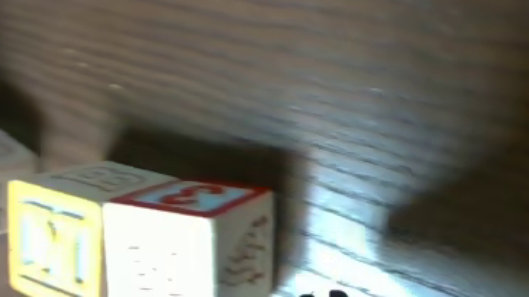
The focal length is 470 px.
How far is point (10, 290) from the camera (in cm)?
17.1
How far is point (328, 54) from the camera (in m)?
0.114
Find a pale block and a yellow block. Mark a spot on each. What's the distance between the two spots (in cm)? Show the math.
Pale block: pixel (189, 235), depth ≈ 10.1 cm
Yellow block: pixel (55, 220), depth ≈ 11.3 cm
Difference across the image ≈ 3.6 cm
Depth difference = 11.3 - 10.1 = 1.2 cm
Straight-line distance = sqrt(difference across the image^2 + depth difference^2) = sqrt(3.6^2 + 1.2^2) = 3.8 cm
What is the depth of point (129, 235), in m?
0.106
